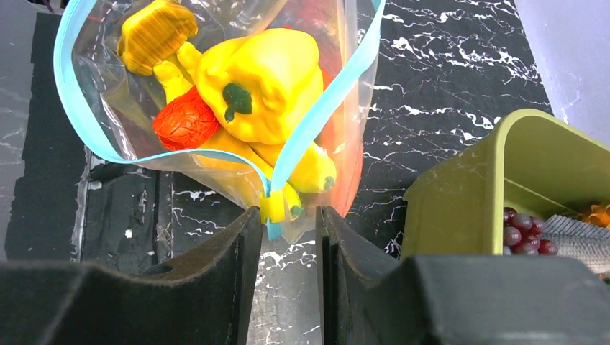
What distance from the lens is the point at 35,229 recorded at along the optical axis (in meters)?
0.278

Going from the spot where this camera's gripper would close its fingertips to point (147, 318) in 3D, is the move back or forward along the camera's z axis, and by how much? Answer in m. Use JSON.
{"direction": "back", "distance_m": 0.102}

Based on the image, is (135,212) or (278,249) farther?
(278,249)

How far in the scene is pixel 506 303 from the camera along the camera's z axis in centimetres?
3.1

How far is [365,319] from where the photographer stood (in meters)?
0.058

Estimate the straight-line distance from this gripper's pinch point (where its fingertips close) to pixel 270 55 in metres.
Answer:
0.088

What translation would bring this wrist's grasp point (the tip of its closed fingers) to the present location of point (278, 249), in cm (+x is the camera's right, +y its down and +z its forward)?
(-2.2, 6.6, 20.0)

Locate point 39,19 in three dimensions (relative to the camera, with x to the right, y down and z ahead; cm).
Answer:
(-28.7, -16.9, 33.4)

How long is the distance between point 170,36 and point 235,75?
5.6 centimetres

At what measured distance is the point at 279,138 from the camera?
17.8cm

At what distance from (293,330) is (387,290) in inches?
12.63

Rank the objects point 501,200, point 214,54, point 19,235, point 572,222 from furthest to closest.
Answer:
1. point 572,222
2. point 19,235
3. point 501,200
4. point 214,54

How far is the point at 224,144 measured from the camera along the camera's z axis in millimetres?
194

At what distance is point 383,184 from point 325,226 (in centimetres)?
32.4

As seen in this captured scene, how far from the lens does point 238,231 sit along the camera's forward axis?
106 millimetres

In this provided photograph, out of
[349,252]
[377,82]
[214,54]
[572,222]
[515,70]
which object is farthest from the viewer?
[515,70]

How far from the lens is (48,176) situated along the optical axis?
0.964 ft

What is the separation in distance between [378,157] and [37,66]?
1.328ft

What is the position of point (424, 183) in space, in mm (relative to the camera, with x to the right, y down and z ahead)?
(144, 10, 375)

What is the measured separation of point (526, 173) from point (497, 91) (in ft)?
0.797

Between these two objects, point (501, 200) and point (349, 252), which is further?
point (501, 200)

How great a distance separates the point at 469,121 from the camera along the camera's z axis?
1.709 feet

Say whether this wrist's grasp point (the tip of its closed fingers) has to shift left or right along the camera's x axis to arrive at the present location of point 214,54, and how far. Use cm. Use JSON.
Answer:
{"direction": "left", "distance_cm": 4.4}

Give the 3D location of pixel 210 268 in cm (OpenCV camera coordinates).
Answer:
(-2.2, 2.2, 7.2)

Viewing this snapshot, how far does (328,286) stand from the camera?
0.337ft

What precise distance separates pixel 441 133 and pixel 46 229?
509 millimetres

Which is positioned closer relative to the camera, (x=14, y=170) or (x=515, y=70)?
(x=14, y=170)
